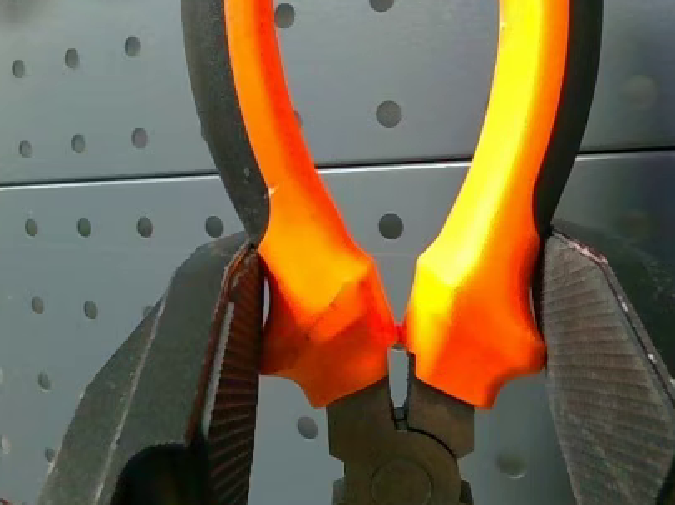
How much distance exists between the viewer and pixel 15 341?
225 mm

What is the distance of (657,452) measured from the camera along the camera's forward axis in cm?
6.4

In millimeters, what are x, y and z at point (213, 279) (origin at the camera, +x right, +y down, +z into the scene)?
(-15, 3, 79)

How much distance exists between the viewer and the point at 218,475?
0.068 m

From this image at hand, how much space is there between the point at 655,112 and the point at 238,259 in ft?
0.285

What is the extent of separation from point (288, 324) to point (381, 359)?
1.4cm

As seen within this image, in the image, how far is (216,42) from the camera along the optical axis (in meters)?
0.076

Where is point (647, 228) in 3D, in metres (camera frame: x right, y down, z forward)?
(0.060, -0.005, 0.127)

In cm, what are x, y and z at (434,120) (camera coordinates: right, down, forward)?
(2.2, -2.9, 14.3)

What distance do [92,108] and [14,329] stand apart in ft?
0.280

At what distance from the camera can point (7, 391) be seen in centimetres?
23.1

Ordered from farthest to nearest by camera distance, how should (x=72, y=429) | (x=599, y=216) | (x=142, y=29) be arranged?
(x=142, y=29)
(x=599, y=216)
(x=72, y=429)

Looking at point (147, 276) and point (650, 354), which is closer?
point (650, 354)

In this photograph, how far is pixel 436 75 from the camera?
0.463 ft

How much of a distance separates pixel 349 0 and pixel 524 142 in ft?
0.267

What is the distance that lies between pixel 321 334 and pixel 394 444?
2.0 cm

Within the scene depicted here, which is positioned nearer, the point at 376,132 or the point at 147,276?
the point at 376,132

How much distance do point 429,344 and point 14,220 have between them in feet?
0.583

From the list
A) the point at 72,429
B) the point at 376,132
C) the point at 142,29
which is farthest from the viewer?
the point at 142,29

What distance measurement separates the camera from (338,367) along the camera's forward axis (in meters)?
0.090

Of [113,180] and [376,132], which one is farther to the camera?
[113,180]

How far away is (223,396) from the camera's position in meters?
0.069

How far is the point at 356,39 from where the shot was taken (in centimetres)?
14.9
